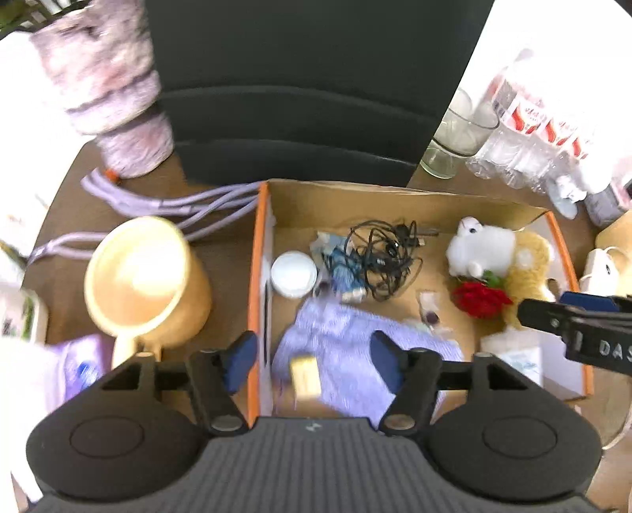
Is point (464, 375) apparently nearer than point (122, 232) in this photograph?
Yes

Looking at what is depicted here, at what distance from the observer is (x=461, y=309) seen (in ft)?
0.873

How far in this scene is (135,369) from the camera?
0.263 feet

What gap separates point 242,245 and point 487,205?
0.256 m

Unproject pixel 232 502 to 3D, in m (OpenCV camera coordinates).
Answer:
(-0.014, 0.040, 0.036)

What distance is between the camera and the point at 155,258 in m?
0.240

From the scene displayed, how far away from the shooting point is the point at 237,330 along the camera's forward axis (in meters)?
0.254

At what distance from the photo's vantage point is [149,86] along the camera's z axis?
0.218 m

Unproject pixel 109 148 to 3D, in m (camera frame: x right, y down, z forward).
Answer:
(-0.241, -0.136, 0.262)

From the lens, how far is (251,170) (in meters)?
0.298

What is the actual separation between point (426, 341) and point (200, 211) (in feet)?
0.765

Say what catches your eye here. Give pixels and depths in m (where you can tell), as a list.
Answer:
- white round lid (294, 274): 0.261 m
- cardboard box (466, 201): 0.261 m
- purple cloth (355, 347): 0.219 m
- tangled black cable (379, 256)
- yellow cup (146, 280): 0.244 m

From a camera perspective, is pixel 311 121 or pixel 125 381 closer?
pixel 125 381

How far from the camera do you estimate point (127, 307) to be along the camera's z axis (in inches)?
8.53

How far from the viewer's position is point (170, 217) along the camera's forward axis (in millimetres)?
289

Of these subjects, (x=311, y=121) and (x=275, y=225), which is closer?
(x=311, y=121)

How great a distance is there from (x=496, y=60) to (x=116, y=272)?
1.513 feet

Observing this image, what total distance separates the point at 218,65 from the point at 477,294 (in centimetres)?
30.0
